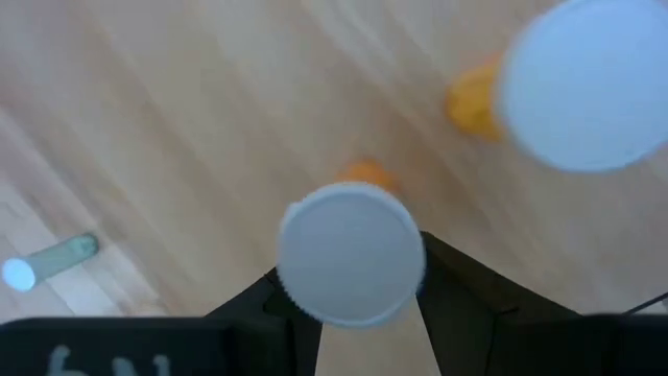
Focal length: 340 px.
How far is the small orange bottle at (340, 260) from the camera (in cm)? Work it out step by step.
Actual size ~ 2.6 cm
Edge pixels: (288, 294), (411, 216)
Size in pixels = sqrt((411 - 288)**2 + (294 - 216)**2) = 146 px
Distance = focal length * actual size / size in pixels = 340 * 2.6 / 146 = 6.1 cm
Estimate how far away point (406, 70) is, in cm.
10.7
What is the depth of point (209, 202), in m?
0.124
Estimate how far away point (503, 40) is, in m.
0.102
